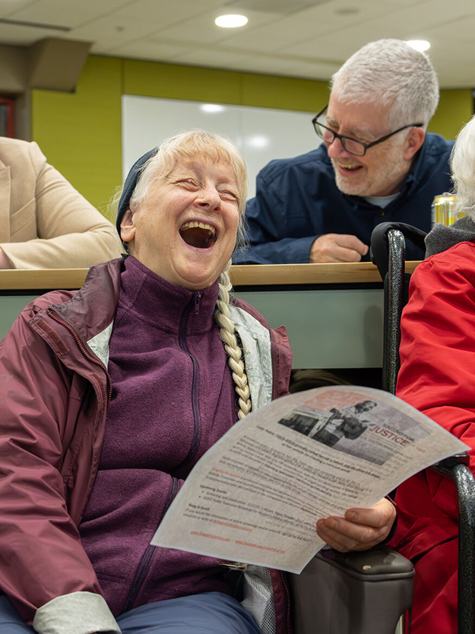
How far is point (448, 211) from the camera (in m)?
2.162
